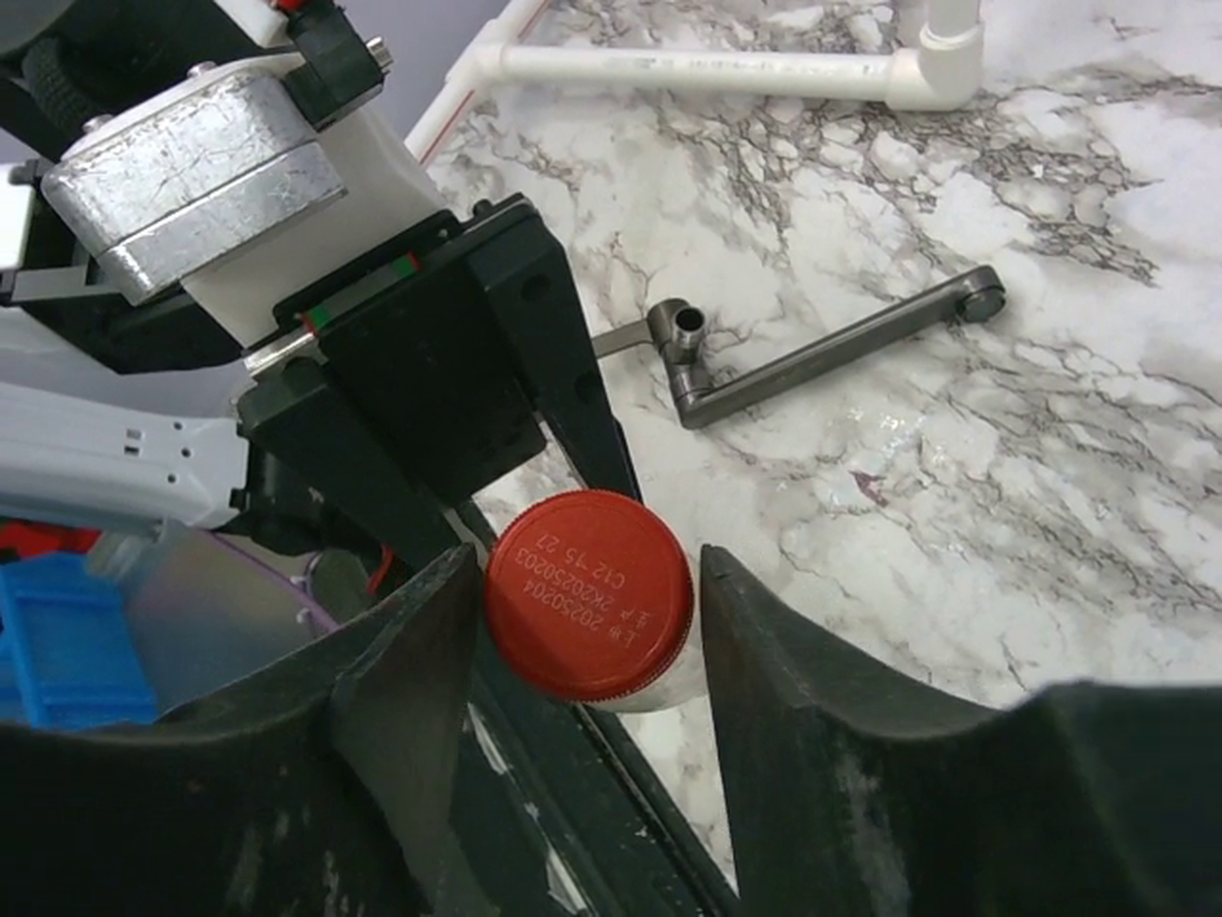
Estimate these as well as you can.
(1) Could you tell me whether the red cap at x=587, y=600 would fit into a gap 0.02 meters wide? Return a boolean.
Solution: False
